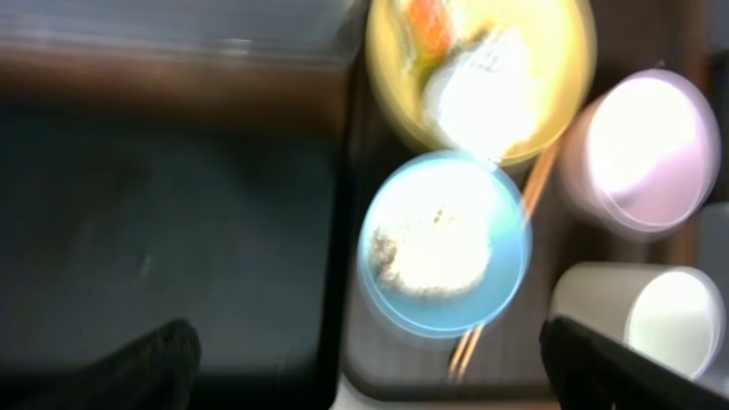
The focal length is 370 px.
the light blue bowl width across (cm) = 12.3
